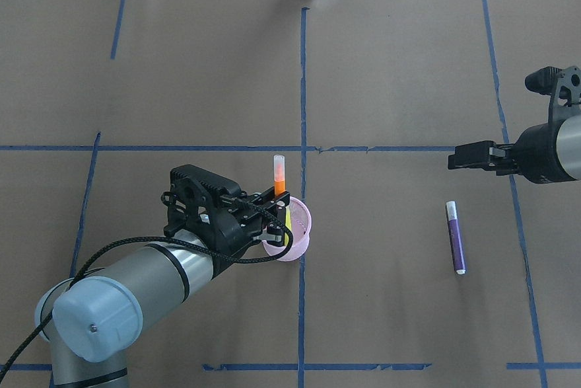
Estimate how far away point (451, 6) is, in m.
1.028
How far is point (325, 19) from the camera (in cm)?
101.5
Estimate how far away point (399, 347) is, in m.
0.768
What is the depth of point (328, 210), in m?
0.855
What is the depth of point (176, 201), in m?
0.514
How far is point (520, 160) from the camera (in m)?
0.574
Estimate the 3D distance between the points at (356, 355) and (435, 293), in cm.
17.5
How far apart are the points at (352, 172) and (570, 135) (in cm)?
43.3
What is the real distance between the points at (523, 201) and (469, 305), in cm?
22.5
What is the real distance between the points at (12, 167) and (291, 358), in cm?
63.5
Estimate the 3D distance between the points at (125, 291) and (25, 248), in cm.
51.3
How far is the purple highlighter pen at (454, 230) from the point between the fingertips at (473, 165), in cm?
16.8
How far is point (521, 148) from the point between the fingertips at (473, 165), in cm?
13.3
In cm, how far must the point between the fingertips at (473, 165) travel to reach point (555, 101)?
17.8
